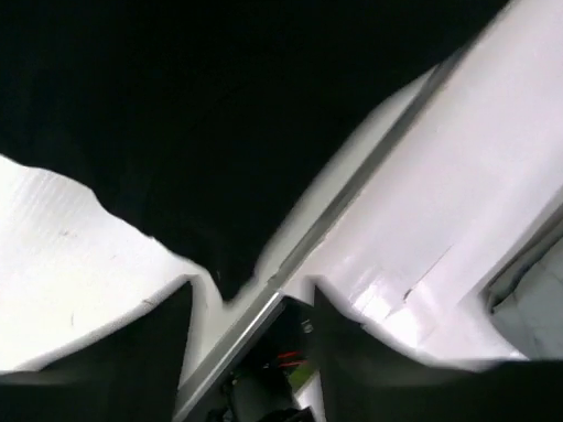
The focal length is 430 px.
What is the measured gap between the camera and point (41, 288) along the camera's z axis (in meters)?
0.303

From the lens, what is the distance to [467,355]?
1.945ft

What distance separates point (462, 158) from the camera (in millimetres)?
393

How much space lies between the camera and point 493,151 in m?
0.405

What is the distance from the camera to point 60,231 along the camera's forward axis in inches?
11.36

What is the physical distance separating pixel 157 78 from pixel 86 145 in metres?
0.060

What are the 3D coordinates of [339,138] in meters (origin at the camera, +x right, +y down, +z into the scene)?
(0.044, -0.055, 0.336)

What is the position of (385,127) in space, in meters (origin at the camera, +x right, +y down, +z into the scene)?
(0.082, -0.066, 0.351)

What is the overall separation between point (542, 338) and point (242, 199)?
1.427ft

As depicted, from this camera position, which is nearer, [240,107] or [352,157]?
[240,107]

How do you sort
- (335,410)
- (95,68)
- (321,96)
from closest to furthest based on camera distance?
(335,410)
(95,68)
(321,96)

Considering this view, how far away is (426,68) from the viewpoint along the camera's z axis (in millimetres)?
334

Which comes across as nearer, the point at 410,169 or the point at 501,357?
the point at 410,169

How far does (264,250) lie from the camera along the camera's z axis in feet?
1.198

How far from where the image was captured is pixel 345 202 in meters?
0.369

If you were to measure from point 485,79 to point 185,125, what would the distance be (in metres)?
0.245

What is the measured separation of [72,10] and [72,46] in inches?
0.72

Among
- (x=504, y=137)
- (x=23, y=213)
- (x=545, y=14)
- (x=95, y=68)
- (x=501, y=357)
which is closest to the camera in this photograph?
(x=95, y=68)

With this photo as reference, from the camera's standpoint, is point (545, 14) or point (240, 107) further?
point (545, 14)

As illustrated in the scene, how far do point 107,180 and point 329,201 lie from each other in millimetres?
177

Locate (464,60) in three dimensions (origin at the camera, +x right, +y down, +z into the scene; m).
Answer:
(0.141, -0.116, 0.343)

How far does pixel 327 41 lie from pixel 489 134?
0.192 metres

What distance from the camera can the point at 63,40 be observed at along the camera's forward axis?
23.4 cm
